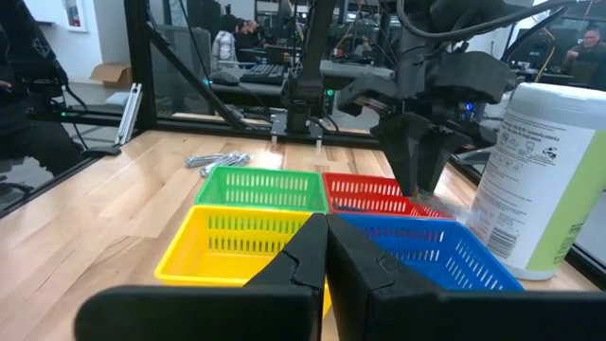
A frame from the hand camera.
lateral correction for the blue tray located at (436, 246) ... Right
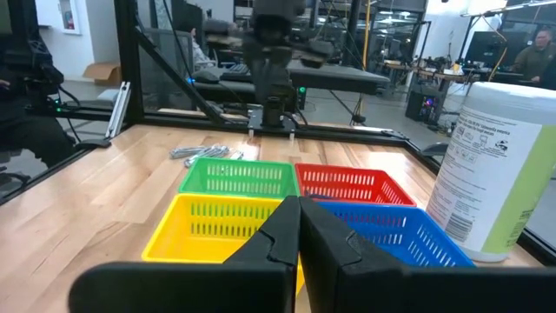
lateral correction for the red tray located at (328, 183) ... Right
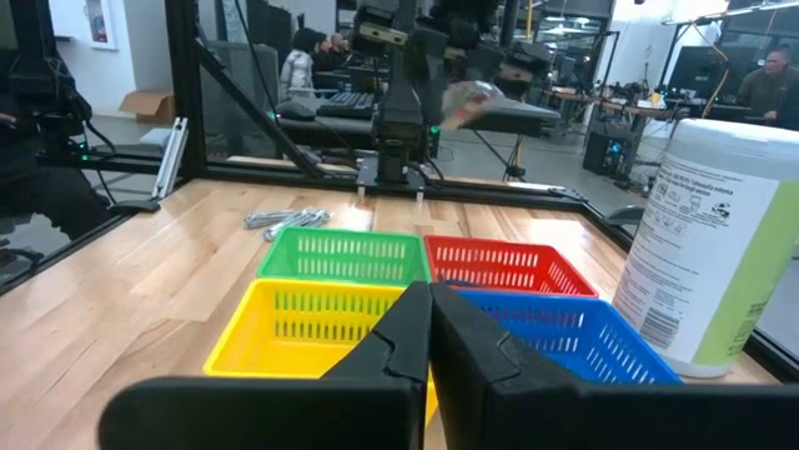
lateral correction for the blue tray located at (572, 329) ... Right
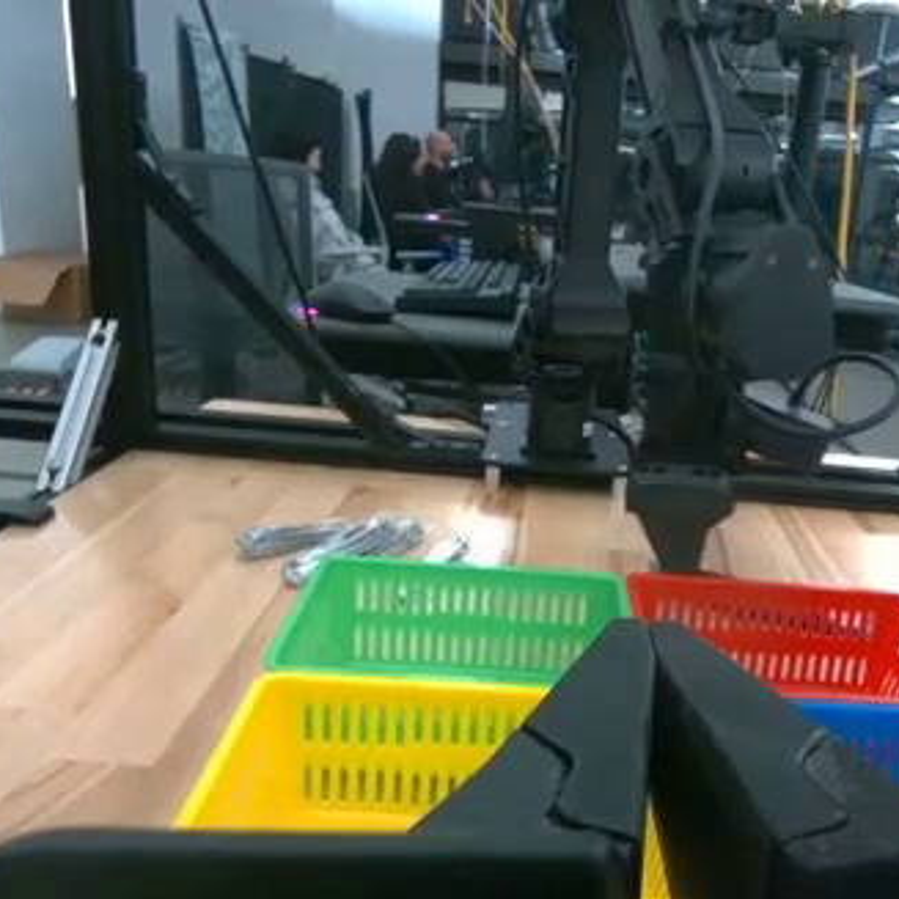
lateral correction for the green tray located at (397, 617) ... Left
